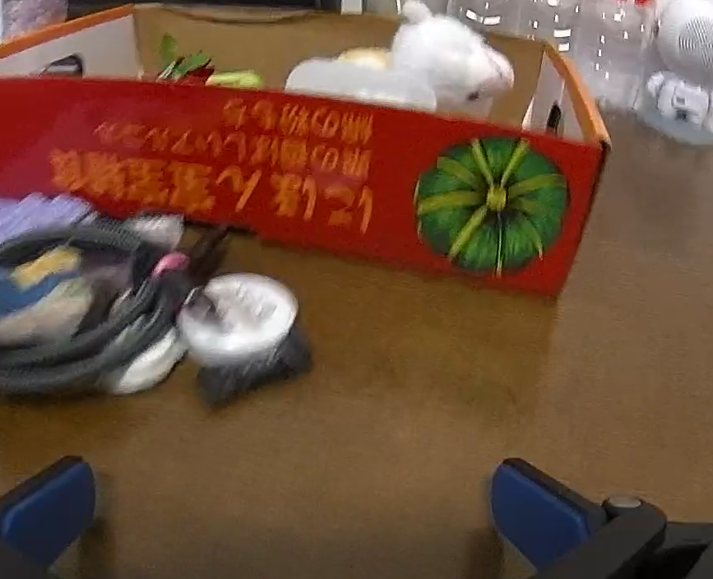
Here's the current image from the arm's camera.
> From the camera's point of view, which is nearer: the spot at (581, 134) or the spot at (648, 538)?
spot at (648, 538)
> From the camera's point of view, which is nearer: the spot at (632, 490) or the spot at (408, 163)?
spot at (632, 490)
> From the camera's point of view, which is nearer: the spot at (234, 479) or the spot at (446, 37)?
spot at (234, 479)
